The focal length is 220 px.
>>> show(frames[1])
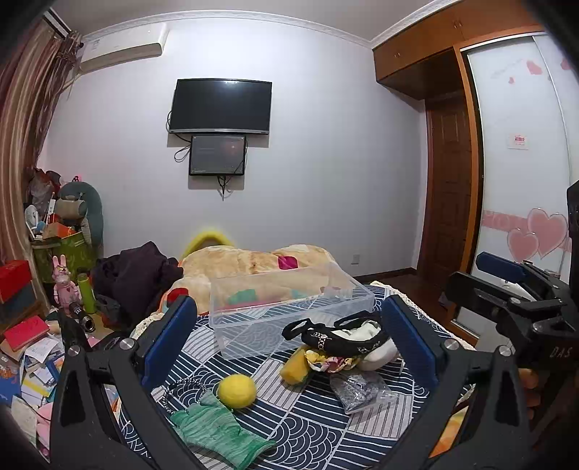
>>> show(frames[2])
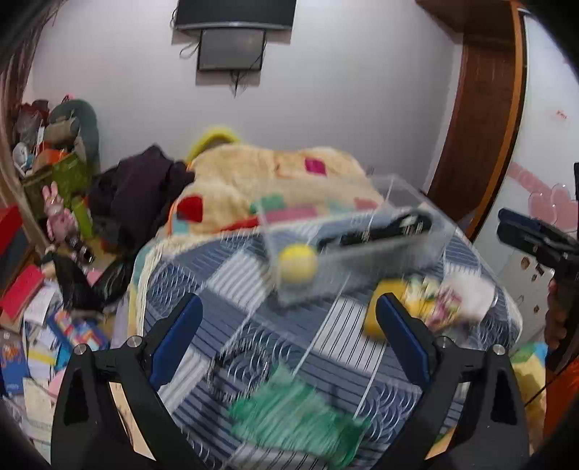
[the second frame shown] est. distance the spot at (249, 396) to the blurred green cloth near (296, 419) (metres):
0.05
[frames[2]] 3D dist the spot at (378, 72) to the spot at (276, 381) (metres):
1.91
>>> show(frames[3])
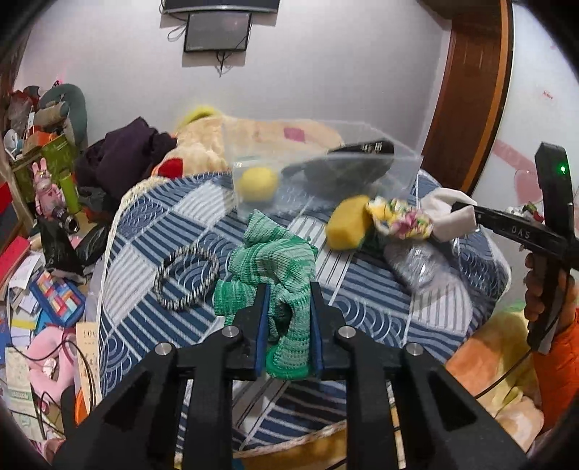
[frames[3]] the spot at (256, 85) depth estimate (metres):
1.25
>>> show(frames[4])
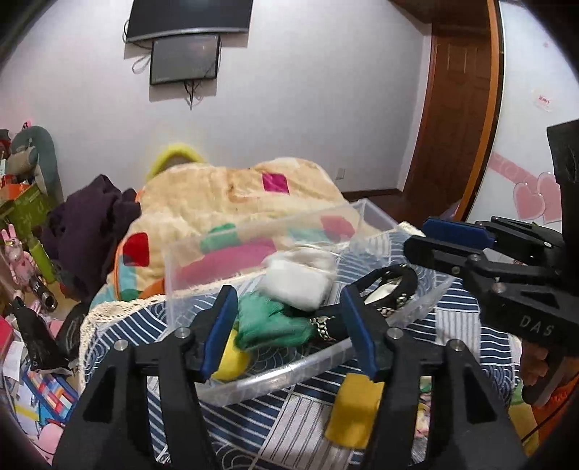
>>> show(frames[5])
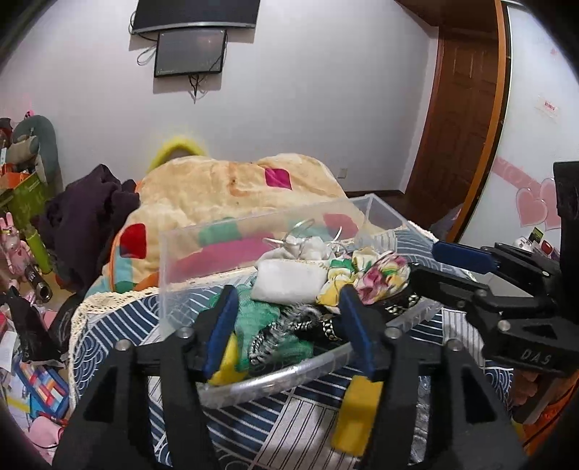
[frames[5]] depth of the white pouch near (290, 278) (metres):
0.18
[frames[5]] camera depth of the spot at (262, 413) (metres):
0.14
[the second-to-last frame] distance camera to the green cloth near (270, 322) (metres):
0.17
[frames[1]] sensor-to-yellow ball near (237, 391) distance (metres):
0.21
